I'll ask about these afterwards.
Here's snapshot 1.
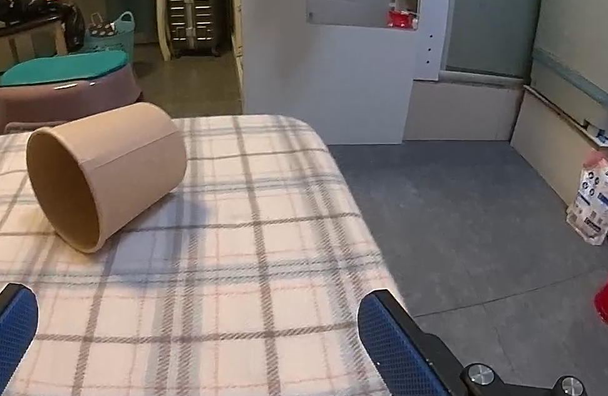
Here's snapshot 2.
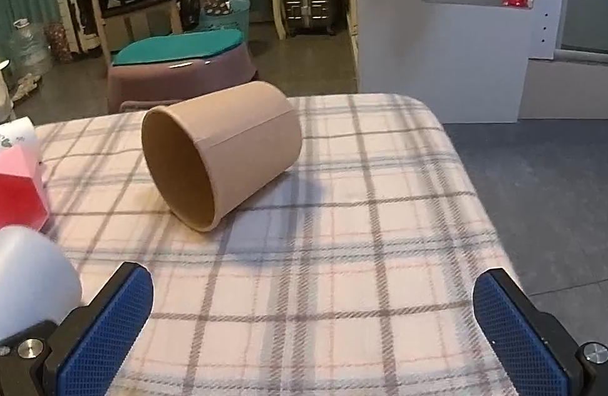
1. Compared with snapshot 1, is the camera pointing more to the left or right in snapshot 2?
left
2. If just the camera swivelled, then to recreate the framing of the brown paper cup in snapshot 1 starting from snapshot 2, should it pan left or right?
right
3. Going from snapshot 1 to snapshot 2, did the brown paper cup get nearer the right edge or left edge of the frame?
right edge
